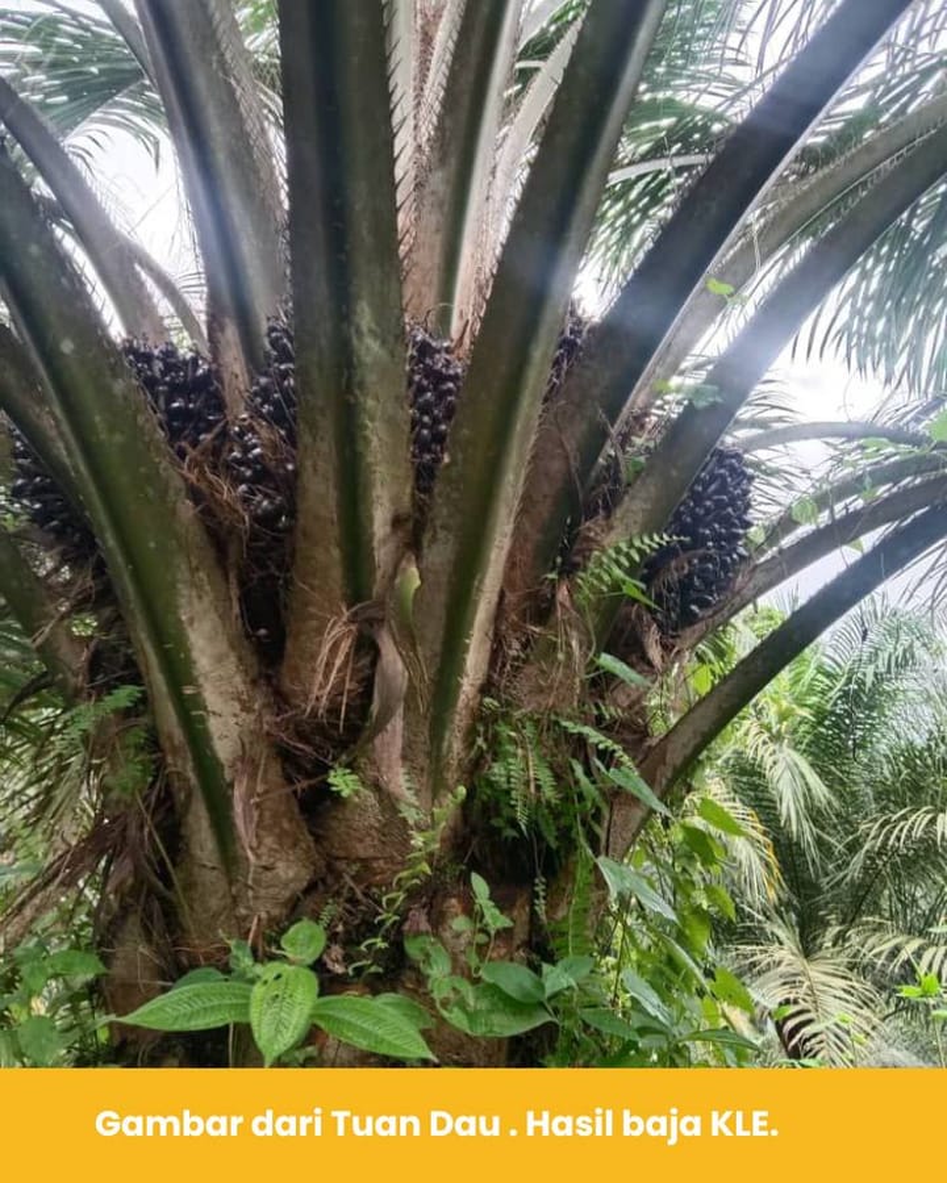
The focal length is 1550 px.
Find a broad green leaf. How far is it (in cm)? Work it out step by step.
Location: (195, 1007)
Endpoints: (121, 1019), (249, 999)
Size in pixels = √((249 - 121)² + (1019 - 999)²) = 130 px
Actual size ≈ 13.0 cm
Depth = focal length · actual size / size in pixels = 1550 · 13.0 / 130 = 155.0 cm
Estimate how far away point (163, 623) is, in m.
1.79
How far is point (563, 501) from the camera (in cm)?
201.1
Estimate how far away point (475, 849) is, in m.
1.92
